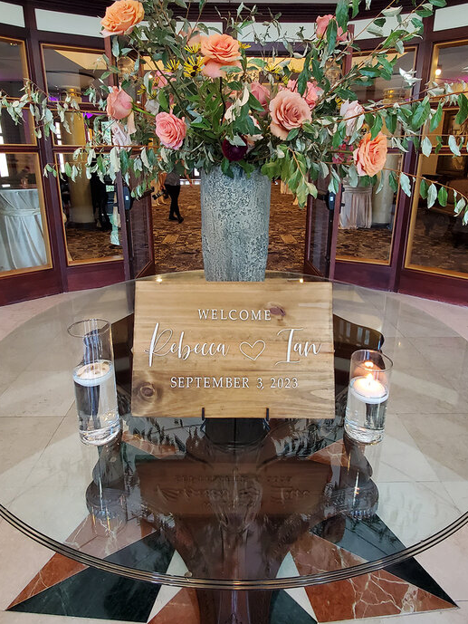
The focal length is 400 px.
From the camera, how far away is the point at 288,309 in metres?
0.91

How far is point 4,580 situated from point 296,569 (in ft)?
3.82

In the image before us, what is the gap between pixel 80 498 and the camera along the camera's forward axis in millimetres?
912

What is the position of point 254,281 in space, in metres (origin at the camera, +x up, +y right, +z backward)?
(0.09, 0.06, -1.06)

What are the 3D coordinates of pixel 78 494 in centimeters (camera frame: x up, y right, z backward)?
(-38, -33, -92)

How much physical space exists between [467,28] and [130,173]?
132 inches

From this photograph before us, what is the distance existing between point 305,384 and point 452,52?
11.7 ft

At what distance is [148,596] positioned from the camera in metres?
1.39

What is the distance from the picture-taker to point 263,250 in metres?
1.09

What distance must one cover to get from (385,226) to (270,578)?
355 centimetres

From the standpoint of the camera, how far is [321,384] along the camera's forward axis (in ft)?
2.95

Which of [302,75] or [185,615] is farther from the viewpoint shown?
[185,615]

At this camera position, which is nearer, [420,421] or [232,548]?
[232,548]

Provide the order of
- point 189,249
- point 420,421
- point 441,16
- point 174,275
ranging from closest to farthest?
point 420,421
point 174,275
point 441,16
point 189,249

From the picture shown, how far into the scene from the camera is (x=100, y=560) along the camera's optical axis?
740 millimetres

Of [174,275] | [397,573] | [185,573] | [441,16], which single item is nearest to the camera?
[185,573]

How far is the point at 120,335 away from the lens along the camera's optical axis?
1.57 meters

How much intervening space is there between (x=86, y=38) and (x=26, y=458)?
137 inches

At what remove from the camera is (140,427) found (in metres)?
1.12

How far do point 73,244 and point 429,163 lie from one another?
3.38 metres

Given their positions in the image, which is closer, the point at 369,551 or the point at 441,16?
the point at 369,551

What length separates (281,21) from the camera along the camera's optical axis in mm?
3061

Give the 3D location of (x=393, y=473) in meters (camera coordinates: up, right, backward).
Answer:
(-0.37, 0.38, -0.98)
